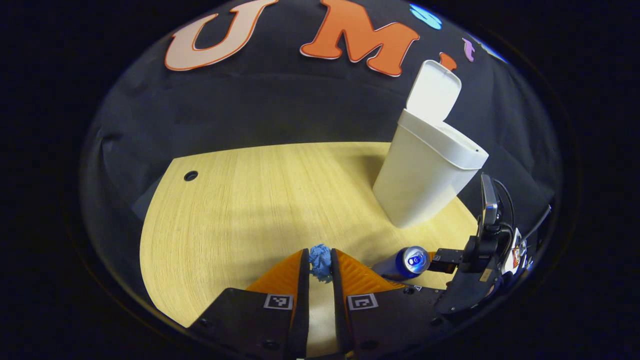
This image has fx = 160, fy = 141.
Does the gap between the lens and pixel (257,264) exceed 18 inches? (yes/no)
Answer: no
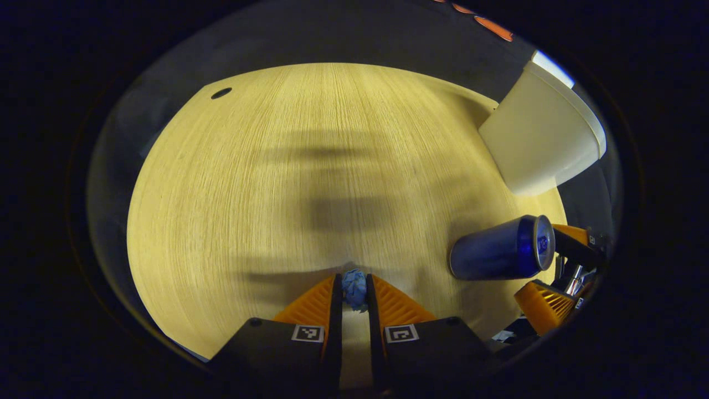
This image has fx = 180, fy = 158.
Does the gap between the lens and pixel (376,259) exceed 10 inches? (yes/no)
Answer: no
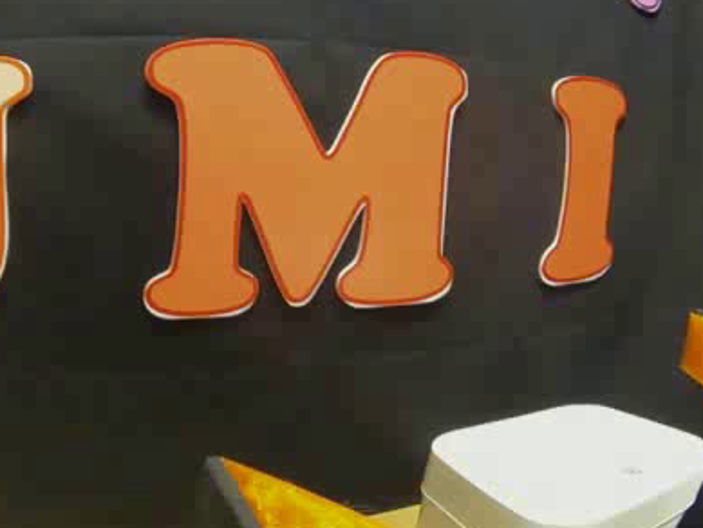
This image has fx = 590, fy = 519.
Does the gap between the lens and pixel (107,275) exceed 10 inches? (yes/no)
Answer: yes
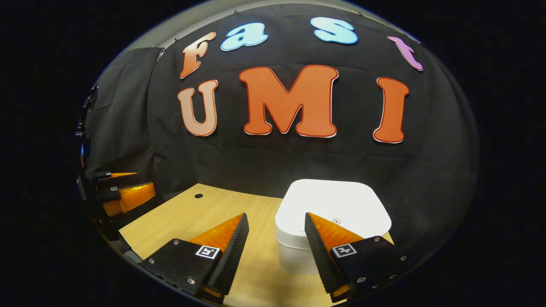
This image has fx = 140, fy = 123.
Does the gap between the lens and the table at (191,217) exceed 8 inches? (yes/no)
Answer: yes
